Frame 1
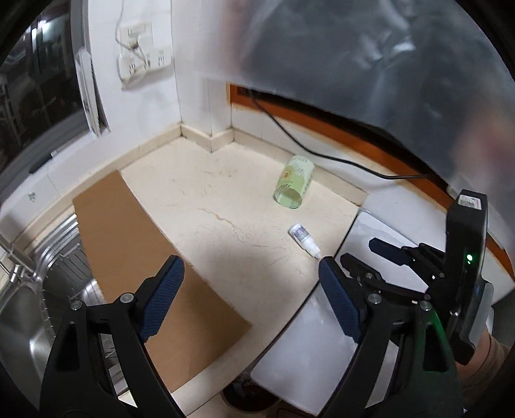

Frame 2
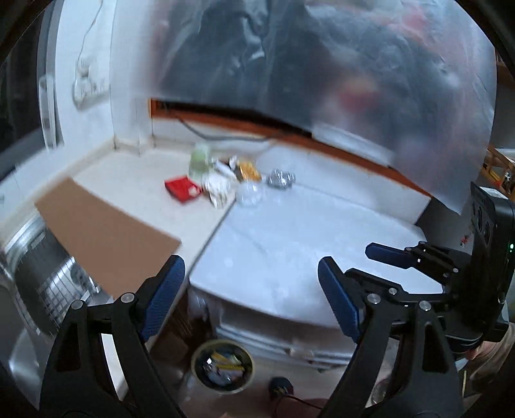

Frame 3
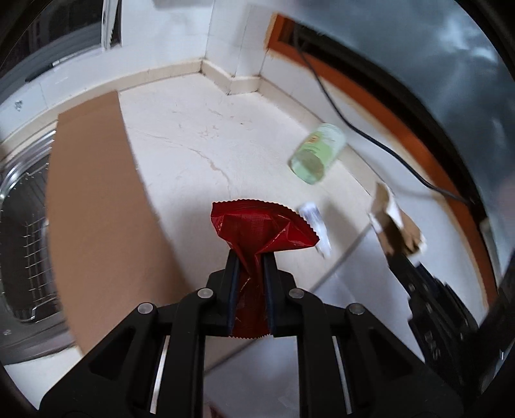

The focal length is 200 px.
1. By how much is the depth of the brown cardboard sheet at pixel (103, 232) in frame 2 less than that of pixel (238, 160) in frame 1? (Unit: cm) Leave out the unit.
17.7
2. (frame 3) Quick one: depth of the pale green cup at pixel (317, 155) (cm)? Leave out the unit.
28.9
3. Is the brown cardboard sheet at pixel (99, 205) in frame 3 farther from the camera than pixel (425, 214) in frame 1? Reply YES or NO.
NO
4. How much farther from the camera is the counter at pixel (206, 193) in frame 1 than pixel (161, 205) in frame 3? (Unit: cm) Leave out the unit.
21.3
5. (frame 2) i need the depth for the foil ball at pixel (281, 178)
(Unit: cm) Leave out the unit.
60.7
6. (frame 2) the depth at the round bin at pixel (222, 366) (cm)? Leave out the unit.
70.1
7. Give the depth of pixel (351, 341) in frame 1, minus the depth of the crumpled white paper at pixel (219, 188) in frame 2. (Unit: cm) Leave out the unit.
-23.5
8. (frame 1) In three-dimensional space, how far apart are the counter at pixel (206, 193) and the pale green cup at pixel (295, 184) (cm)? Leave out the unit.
20.5
